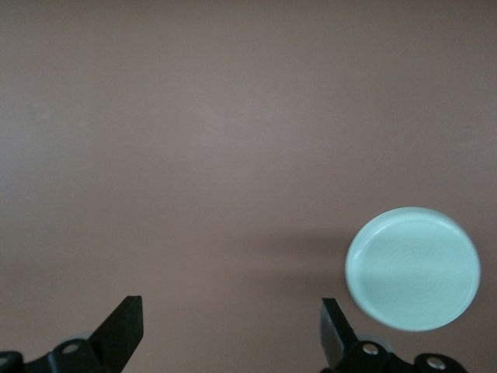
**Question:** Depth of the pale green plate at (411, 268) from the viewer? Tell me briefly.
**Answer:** The pale green plate at (411, 268) sits about 41.6 cm away.

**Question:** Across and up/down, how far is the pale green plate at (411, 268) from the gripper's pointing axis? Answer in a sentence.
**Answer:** The gripper should go 23.4 cm to the right and 6.9 cm down.

